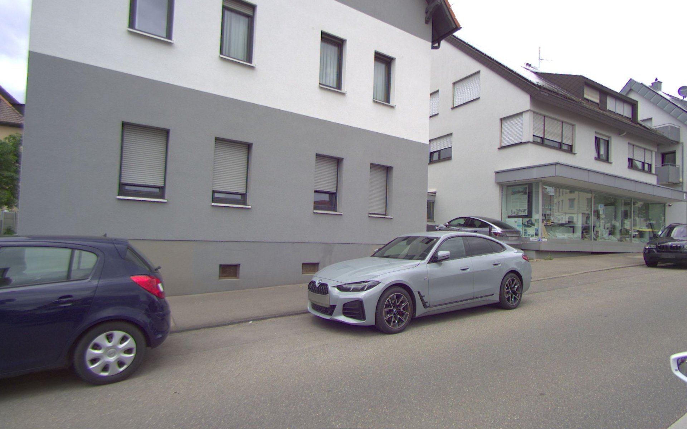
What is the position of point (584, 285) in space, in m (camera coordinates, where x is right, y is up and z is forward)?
(5.91, -1.61, 8.71)

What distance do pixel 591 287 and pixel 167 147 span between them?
10.1 meters

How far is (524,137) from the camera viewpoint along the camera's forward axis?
1590cm

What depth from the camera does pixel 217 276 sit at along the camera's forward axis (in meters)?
8.01

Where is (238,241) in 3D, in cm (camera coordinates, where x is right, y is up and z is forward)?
(-252, -55, 824)

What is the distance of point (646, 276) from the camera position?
9.97m

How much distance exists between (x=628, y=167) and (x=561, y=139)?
257 inches

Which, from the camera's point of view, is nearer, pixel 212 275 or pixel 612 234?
pixel 212 275

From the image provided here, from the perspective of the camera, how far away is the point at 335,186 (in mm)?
9901

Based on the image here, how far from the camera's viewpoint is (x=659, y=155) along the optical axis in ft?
94.8

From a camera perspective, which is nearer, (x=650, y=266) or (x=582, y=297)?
(x=582, y=297)

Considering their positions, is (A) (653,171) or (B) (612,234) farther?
(A) (653,171)

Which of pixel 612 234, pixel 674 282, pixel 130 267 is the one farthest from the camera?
pixel 612 234

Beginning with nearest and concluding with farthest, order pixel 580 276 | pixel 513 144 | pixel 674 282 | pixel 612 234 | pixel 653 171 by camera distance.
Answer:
pixel 674 282 → pixel 580 276 → pixel 513 144 → pixel 612 234 → pixel 653 171

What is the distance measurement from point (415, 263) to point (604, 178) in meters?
15.3

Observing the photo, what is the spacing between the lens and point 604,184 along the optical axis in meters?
17.1

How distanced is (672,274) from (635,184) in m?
9.61

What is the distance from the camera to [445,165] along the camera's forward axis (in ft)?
65.5

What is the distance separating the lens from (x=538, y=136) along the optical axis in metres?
16.5

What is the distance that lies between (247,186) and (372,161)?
3837 mm

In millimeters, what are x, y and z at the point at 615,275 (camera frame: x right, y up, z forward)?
(7680, -1612, 10034)

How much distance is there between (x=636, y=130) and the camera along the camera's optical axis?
1991 centimetres

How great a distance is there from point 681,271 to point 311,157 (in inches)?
460
